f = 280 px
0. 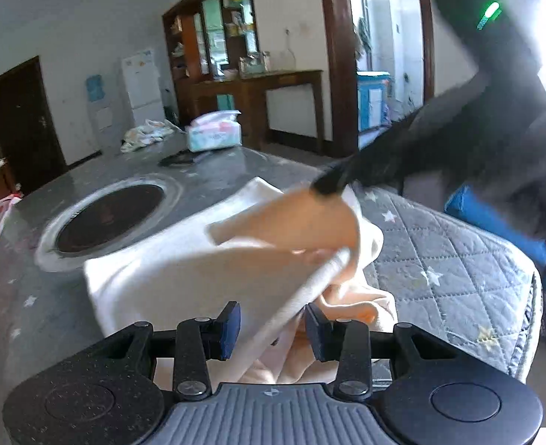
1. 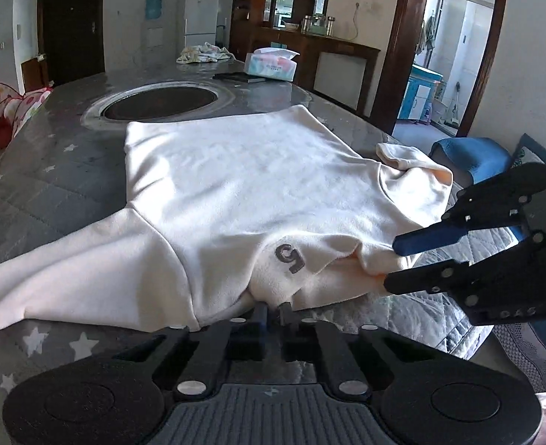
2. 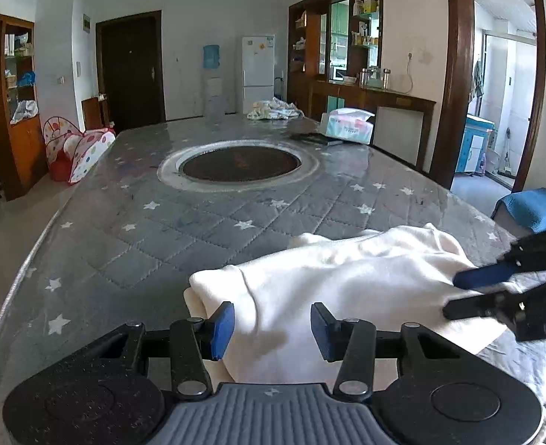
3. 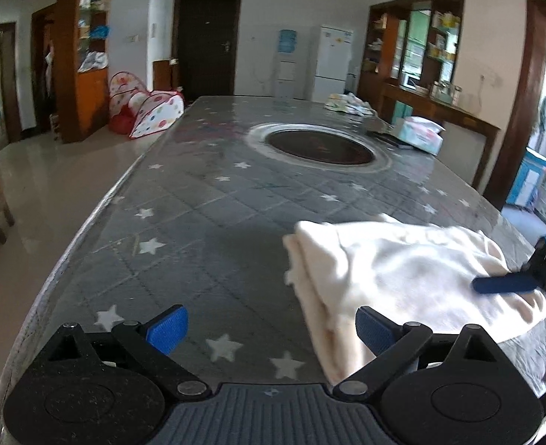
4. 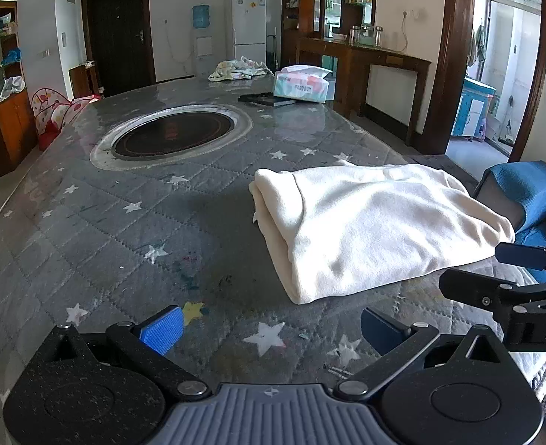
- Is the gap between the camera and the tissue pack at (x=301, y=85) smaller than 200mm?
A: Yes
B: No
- B: No
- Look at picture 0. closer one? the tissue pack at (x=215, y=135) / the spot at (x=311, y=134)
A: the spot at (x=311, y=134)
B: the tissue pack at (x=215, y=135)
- B: the tissue pack at (x=215, y=135)
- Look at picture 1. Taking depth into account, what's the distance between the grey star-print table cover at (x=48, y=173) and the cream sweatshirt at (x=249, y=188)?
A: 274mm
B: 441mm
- A: 274mm
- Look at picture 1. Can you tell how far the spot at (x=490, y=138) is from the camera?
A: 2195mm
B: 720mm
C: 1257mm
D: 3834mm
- C: 1257mm
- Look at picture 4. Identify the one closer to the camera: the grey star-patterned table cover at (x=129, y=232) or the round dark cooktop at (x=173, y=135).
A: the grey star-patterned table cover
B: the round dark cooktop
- A: the grey star-patterned table cover
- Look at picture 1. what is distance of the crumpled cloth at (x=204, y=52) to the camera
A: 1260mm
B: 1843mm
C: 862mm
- C: 862mm
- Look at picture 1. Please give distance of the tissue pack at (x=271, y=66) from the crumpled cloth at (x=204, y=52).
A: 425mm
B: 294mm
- A: 425mm
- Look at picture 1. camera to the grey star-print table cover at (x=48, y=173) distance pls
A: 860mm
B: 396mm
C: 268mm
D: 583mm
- C: 268mm
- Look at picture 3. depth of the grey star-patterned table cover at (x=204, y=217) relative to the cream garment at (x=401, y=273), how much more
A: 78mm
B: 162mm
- A: 78mm
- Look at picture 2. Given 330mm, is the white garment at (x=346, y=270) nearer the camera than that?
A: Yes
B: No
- A: Yes
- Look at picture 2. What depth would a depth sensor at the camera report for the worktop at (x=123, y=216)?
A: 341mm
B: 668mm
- A: 341mm
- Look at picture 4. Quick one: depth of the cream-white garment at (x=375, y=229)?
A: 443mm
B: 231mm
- B: 231mm
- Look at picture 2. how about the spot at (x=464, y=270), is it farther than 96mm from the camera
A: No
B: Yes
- B: Yes
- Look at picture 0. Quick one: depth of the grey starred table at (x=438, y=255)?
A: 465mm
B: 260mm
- B: 260mm
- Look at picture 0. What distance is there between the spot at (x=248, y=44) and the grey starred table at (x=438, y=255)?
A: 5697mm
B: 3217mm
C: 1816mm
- B: 3217mm
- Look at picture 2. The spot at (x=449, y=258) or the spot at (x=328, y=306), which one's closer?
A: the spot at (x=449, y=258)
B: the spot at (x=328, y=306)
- B: the spot at (x=328, y=306)
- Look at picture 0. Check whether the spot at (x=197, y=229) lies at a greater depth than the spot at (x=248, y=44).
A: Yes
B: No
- B: No
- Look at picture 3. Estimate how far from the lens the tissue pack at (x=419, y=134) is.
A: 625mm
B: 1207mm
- A: 625mm
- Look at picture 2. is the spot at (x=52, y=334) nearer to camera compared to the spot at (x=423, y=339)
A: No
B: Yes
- A: No
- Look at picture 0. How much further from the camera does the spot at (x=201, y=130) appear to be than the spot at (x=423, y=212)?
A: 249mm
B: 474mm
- A: 249mm
